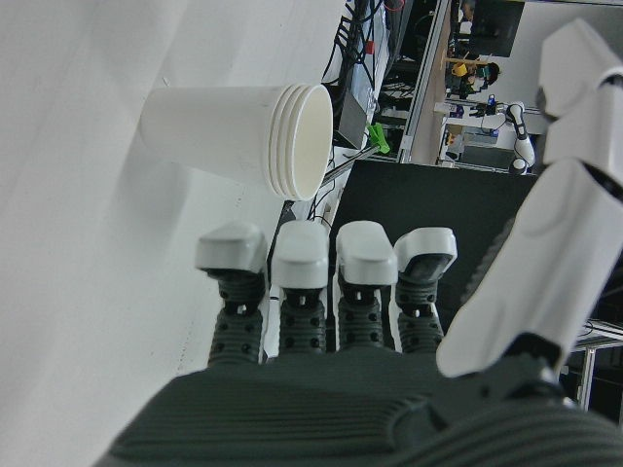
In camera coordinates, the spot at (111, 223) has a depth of 0.32 m.
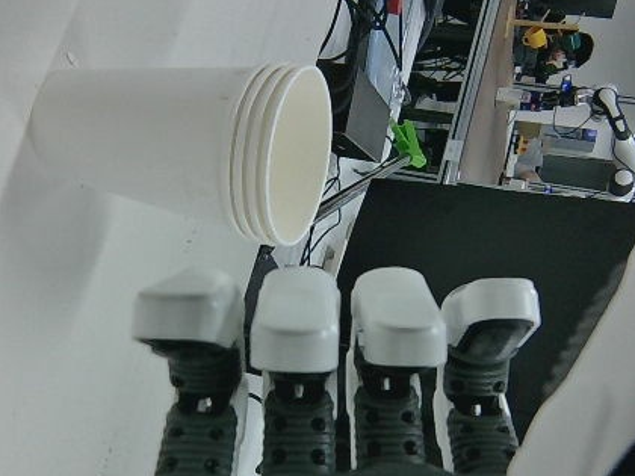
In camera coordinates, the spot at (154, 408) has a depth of 0.48 m.
